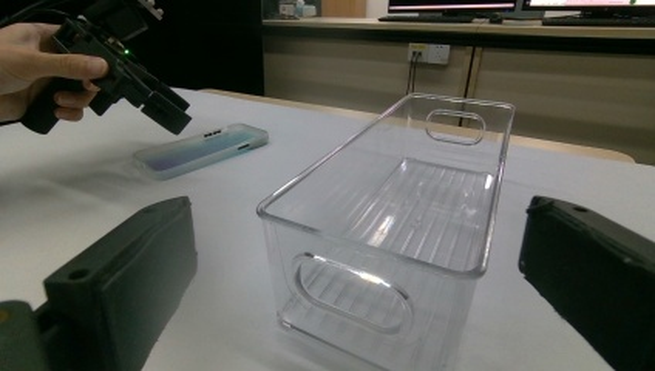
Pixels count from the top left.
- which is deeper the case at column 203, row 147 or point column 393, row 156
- The case at column 203, row 147.
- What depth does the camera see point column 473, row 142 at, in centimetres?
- 33.1cm.
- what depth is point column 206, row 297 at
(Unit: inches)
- 8.0in.
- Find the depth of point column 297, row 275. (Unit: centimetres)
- 15.6cm.
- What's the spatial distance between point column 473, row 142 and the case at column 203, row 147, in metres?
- 0.302m.
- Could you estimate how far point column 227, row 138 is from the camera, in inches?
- 16.9in.
